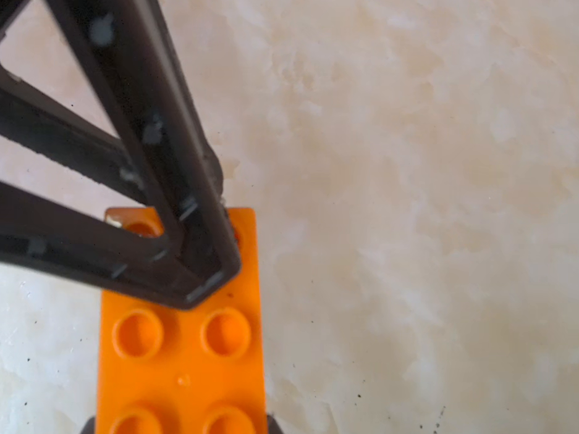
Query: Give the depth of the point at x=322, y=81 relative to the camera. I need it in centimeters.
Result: 26.0
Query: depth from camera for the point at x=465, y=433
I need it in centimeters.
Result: 23.6
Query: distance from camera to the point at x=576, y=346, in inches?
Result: 10.4
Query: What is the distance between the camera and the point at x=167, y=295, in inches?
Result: 2.9
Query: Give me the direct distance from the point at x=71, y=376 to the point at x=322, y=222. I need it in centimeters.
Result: 15.1
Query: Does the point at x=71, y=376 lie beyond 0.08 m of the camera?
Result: yep
